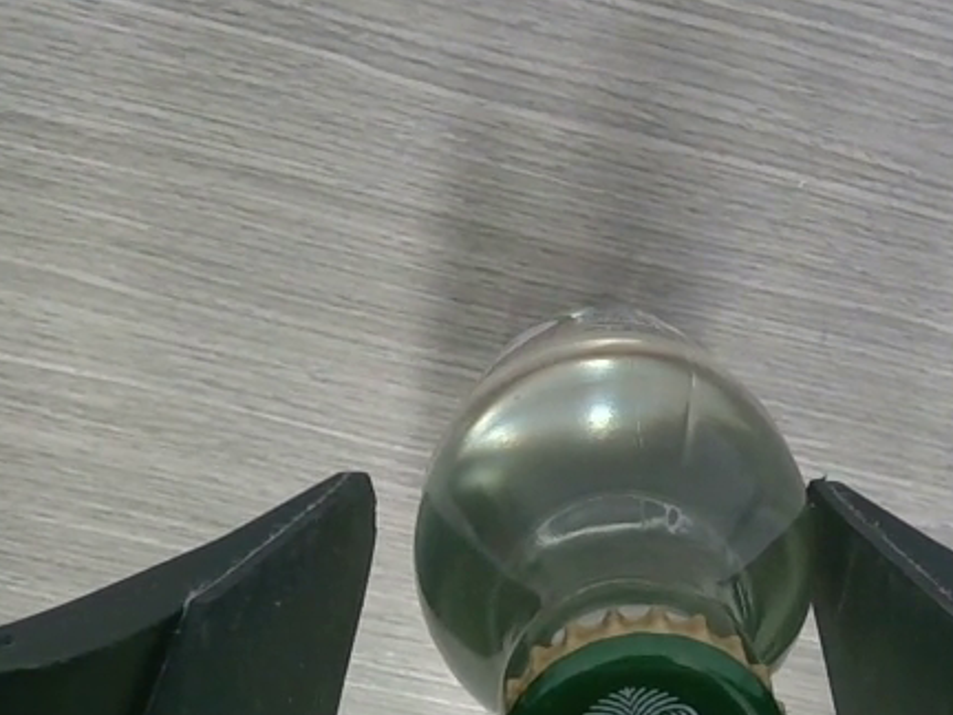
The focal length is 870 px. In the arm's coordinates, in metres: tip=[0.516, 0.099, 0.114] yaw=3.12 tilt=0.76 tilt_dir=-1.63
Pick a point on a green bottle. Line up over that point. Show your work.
Green bottle: pixel (614, 548)
Where the gripper would land: (585, 498)
Offset right in the picture: about 0.003 m
Offset up in the picture: about 0.003 m
Picture right, in the arm's axes = (cos(yaw), sin(yaw)) = (cos(3.12), sin(3.12)) = (-1.000, 0.022)
Picture up, in the arm's axes = (-sin(yaw), cos(yaw)) = (-0.022, -1.000)
Move = offset right * picture right + offset up * picture up = 0.003 * (-1.000, 0.022) + 0.003 * (-0.022, -1.000) = (-0.003, -0.003) m
Target = tip + move = (0.516, 0.099) + (-0.003, -0.003) = (0.513, 0.096) m
Length of the move = sqrt((-0.003)^2 + (-0.003)^2) = 0.004 m
Lined up before the move (within 0.02 m)? 0.004 < 0.02, so yes
